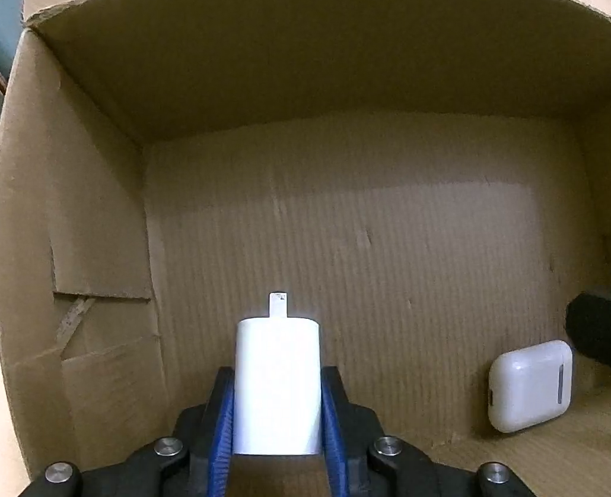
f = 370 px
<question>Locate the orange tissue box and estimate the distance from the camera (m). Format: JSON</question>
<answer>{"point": null, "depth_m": null}</answer>
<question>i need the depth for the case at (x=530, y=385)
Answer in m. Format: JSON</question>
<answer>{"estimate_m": 0.147}</answer>
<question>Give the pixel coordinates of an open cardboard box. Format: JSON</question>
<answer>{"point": [340, 245]}</answer>
